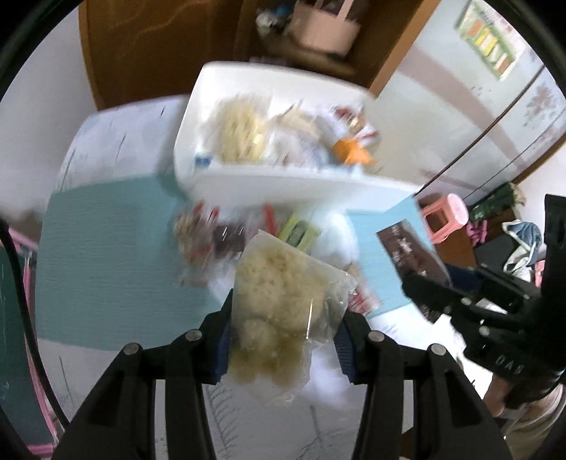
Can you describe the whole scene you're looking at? I'm looking down at a table with a patterned cloth and a plain blue-green area on it, with a white box holding several packaged items near the far side. More small packets lie in front of the box, and a clear bag of pale, round pieces is between my black gripper's jaws. Off to the right, another black gripper is near a dark packet, with a pink roll and other clutter beyond.
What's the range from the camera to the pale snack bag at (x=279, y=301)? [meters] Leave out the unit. 0.093
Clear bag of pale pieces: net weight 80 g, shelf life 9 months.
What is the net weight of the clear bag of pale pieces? Its net weight is 80 g.
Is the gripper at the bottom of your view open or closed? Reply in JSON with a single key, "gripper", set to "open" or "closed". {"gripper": "open"}
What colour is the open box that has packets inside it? The box is white.
